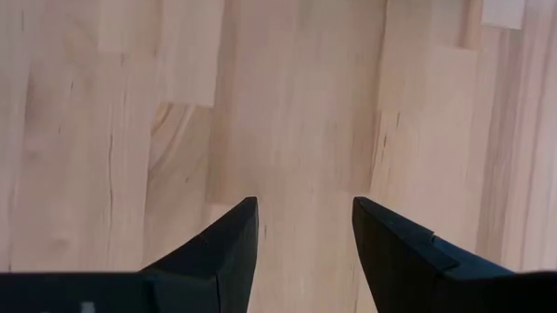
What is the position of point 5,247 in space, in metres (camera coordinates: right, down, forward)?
(-0.208, 0.069, 0.232)

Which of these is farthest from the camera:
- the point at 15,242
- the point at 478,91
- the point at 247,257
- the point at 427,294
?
the point at 478,91

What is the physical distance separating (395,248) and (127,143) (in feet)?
0.737

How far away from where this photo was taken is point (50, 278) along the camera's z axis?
35 mm

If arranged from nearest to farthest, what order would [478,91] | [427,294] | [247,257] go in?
[427,294] → [247,257] → [478,91]

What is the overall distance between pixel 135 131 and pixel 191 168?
0.172ft

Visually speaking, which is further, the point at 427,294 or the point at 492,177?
the point at 492,177

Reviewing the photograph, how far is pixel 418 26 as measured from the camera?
0.267 meters

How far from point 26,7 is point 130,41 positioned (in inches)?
3.03

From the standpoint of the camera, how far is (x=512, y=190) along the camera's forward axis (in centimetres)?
28.5

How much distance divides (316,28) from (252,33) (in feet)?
0.177

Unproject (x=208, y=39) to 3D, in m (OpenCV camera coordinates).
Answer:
(-0.056, -0.095, 0.246)

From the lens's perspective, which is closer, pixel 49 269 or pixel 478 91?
pixel 49 269

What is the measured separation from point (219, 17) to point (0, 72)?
0.169 m

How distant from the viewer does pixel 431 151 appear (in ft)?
0.895

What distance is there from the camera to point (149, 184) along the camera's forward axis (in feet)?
0.798

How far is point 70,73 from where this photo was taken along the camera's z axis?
9.22 inches

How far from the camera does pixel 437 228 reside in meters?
0.277

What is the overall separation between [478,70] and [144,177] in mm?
309

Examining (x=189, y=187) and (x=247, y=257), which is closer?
(x=247, y=257)

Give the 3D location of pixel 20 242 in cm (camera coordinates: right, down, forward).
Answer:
(-19.8, 6.6, 23.3)

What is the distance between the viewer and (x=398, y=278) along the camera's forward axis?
7.4 centimetres

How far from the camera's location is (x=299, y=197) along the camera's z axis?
0.259 metres
